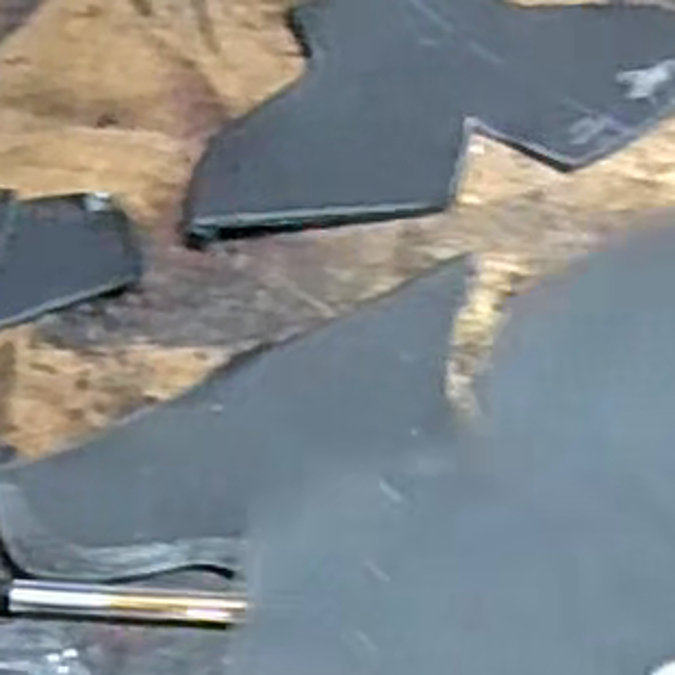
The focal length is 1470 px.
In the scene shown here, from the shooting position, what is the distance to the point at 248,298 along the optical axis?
41.5 centimetres

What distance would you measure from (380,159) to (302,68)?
1.76 inches

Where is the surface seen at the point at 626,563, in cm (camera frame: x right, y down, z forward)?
(5.0, 3.9, 25.9)

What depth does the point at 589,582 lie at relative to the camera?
0.848 feet

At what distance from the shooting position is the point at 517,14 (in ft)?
1.564

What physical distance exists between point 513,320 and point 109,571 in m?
0.139

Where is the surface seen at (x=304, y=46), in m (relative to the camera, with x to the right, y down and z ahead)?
(-0.011, -0.092, 0.469)

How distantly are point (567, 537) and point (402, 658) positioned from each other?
3.6 cm

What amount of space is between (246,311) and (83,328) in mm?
46

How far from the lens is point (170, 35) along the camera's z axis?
473 mm

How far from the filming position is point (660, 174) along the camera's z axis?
1.470ft

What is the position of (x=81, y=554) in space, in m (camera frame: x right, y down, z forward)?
(-0.063, 0.054, 0.359)

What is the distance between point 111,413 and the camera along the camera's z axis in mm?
390

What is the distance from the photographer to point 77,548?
36.0 centimetres

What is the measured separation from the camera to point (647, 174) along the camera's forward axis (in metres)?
0.448

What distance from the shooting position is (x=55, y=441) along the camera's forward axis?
0.383 m
